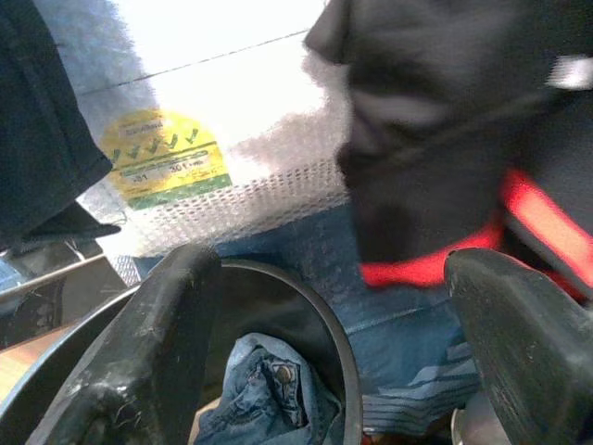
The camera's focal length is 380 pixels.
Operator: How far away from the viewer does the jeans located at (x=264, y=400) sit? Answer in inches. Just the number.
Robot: 15.4
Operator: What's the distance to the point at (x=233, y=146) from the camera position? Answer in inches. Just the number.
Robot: 11.5
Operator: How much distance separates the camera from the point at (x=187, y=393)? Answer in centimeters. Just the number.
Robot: 7.1
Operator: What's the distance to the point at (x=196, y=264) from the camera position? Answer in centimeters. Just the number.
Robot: 8.2
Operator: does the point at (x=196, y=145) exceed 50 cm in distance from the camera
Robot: no
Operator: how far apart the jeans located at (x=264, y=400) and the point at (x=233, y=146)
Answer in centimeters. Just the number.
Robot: 26.6
